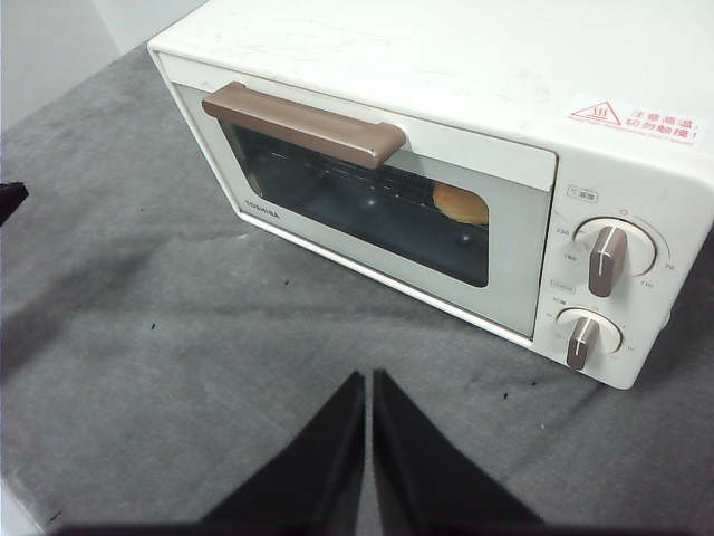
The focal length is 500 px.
> From this vantage point, how far off is the point at (420, 277)? (in cm)
39.1
> How far is the point at (530, 331) from the red-and-white warning sticker near (638, 121)? (in cm)
16.5
> For this image, determine the depth of the red-and-white warning sticker near (638, 121). (in cm)
21.6
> Which is the far one, the point at (445, 316) or the point at (530, 331)?
point at (445, 316)
> The point at (454, 413) is how far from the camera? (in cm)
36.4
